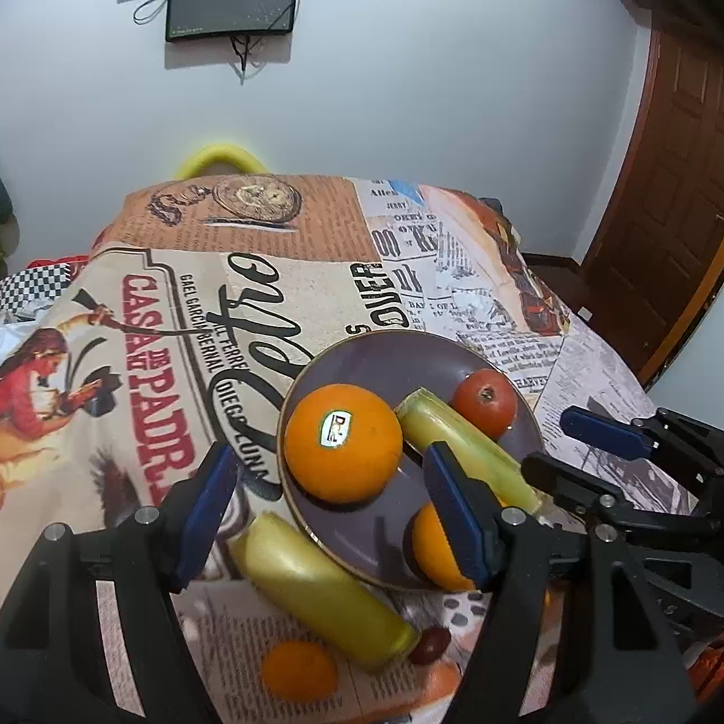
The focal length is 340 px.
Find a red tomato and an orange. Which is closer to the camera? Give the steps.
Red tomato: pixel (484, 398), depth ≈ 20.8 cm
Orange: pixel (341, 433), depth ≈ 16.1 cm
Comparison: 16.1 < 20.8
Answer: orange
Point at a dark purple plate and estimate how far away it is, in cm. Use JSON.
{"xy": [394, 363], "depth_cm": 25.7}
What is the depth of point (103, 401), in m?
0.201
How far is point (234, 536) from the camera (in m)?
0.168
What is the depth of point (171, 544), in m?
0.065
